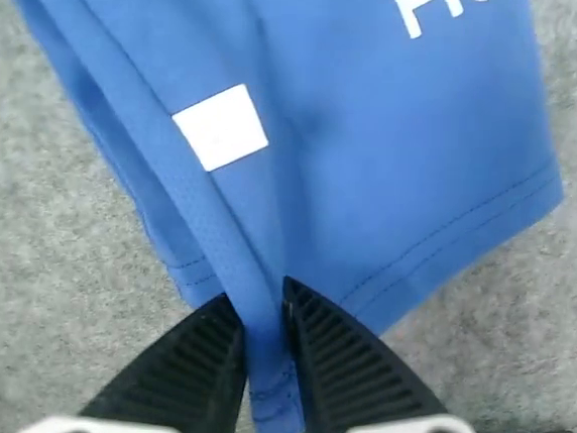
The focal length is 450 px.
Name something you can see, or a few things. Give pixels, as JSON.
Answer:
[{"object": "white label", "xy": [221, 125]}, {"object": "blue shirt", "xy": [328, 150]}]

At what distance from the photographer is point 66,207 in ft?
0.552

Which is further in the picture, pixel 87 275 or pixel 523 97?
pixel 87 275

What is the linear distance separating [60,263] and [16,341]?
1.62 inches

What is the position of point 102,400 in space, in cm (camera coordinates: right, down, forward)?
(-3.3, 3.3, 8.3)

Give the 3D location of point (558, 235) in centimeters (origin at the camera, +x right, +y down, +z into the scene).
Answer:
(11.7, 0.8, 19.3)

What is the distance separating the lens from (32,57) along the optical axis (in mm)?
148

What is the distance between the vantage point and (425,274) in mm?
175

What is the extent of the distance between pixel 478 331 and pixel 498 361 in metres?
0.023

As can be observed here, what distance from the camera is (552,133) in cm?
17.2

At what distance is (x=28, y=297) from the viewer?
18.1 centimetres

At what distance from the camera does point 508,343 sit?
8.35 inches

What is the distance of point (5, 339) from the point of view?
0.187 m

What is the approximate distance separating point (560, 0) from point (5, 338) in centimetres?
24.5

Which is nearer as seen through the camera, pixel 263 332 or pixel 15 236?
pixel 263 332

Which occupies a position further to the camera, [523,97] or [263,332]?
[523,97]

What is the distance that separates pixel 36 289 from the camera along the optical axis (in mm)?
180

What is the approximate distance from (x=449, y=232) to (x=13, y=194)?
159 mm
